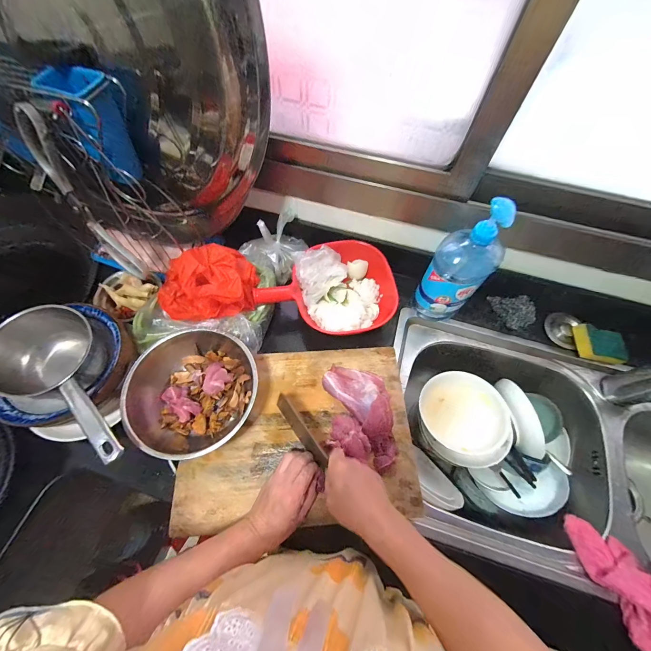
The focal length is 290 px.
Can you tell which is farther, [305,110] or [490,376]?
[490,376]

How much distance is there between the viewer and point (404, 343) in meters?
0.63

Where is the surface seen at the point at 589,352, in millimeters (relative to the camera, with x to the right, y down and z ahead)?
(531, 55, 581)

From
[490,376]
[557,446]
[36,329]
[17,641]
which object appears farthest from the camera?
[490,376]

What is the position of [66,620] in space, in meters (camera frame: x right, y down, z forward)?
(-0.226, 0.257, 0.252)

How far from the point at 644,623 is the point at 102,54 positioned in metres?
1.04

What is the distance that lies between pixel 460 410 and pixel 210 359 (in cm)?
53.8

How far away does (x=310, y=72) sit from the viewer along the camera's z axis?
414 mm

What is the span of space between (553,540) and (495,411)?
235mm

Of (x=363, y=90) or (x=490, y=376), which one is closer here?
(x=363, y=90)

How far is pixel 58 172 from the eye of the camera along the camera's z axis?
404mm

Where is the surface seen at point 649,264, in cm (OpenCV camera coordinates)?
(79.8, -14.9, 70.9)

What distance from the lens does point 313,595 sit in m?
0.27

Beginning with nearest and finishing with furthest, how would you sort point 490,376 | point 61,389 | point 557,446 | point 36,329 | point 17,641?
point 17,641 → point 61,389 → point 36,329 → point 557,446 → point 490,376

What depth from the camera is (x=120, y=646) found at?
0.27 metres

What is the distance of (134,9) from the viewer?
0.32 m

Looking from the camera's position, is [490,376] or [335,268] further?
[490,376]

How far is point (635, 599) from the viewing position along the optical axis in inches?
16.07

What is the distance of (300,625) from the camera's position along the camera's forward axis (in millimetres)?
235

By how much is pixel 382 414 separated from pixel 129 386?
42.8 centimetres

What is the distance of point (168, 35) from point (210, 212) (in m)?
0.24

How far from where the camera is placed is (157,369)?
513mm

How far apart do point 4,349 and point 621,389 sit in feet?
3.66
